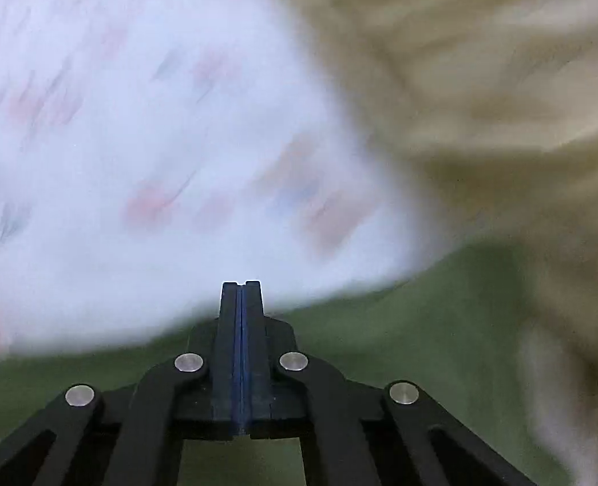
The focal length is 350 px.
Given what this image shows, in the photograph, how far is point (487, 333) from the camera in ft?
0.501

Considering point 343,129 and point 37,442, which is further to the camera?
point 343,129

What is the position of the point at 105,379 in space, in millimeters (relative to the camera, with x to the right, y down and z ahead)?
(-68, 53, 109)

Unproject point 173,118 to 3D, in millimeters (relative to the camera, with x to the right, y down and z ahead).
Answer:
(-61, -61, 158)

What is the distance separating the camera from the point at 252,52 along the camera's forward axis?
19.0 centimetres

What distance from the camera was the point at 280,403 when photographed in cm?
7.3

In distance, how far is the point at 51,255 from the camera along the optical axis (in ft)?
0.385

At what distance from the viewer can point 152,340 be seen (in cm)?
12.2

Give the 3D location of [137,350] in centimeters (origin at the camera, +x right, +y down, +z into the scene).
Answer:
(-5.9, 4.2, 11.8)

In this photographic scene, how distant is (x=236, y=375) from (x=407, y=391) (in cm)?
4.1

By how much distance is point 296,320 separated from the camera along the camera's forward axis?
0.141m

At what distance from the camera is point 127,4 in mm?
177

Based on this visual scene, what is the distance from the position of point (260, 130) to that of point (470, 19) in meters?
0.120

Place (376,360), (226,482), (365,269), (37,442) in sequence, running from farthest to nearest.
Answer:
1. (365,269)
2. (376,360)
3. (226,482)
4. (37,442)

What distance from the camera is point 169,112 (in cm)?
15.8

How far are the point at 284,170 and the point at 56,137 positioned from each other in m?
0.114

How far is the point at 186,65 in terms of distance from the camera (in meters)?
0.172

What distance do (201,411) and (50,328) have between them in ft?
0.276

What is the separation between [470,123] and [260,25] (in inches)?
5.96

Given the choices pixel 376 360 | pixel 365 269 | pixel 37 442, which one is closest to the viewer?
pixel 37 442

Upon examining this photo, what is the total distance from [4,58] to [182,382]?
21.3 centimetres

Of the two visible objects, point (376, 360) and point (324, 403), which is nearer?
point (324, 403)

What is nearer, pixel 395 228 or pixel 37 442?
pixel 37 442
